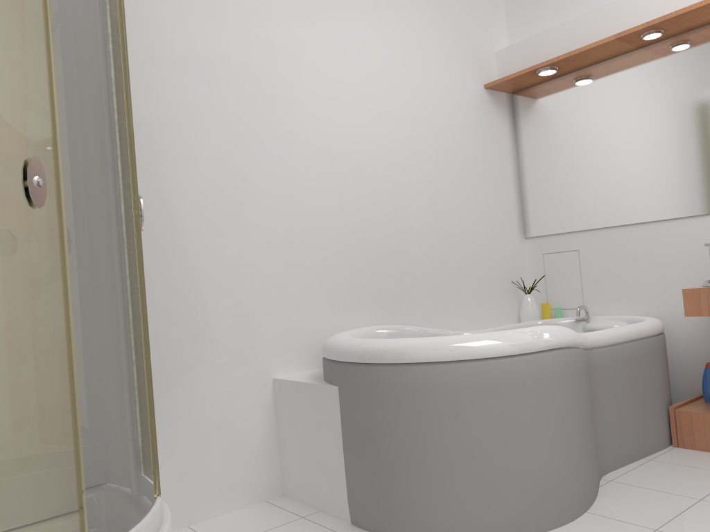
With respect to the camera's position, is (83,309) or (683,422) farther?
(683,422)

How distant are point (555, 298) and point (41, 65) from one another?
9.83 feet

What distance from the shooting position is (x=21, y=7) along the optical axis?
51.2 inches

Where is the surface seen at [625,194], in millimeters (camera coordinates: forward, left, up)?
(3237, -1425, 378)

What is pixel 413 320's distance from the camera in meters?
3.10

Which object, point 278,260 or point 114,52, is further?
point 278,260

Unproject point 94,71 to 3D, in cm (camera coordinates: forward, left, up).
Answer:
(208, 88, 66)

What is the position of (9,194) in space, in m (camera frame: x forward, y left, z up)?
(1.24, 0.70, 0.14)

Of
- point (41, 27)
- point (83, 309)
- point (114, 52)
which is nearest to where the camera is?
point (41, 27)

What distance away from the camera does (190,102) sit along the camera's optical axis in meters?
2.43

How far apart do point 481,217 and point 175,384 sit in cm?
197

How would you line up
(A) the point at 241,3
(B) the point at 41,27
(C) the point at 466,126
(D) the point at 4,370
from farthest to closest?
(C) the point at 466,126
(A) the point at 241,3
(B) the point at 41,27
(D) the point at 4,370

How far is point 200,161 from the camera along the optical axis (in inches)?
95.9

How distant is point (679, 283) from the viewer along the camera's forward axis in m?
3.05

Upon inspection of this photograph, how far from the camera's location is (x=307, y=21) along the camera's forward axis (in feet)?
9.25

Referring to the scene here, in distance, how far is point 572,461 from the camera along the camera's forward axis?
2078 millimetres

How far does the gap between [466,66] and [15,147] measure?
2759 millimetres

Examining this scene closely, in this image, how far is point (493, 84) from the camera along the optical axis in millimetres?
3542

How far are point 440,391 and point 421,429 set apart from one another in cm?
14

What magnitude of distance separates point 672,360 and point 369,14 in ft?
7.58

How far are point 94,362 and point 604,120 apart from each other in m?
2.77

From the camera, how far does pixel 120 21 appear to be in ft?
5.75

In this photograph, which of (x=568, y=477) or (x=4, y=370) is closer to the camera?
(x=4, y=370)
